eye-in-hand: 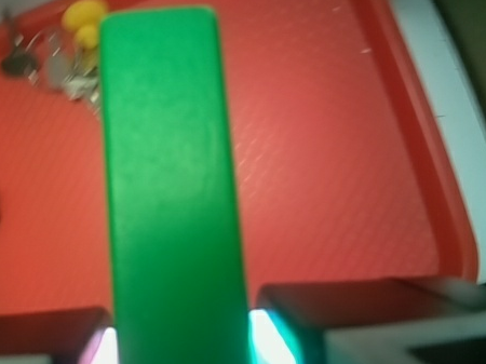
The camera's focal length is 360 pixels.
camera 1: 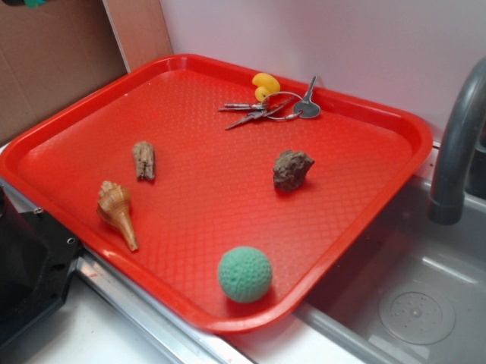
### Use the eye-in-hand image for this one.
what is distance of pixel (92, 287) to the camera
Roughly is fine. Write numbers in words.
Two hundred fifty-one millimetres

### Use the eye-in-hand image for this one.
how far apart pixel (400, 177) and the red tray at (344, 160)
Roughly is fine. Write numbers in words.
Forty millimetres

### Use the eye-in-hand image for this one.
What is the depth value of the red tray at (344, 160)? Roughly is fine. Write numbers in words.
Two hundred sixty-six millimetres

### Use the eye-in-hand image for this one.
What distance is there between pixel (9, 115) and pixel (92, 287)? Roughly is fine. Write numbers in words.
One hundred fifty-seven millimetres

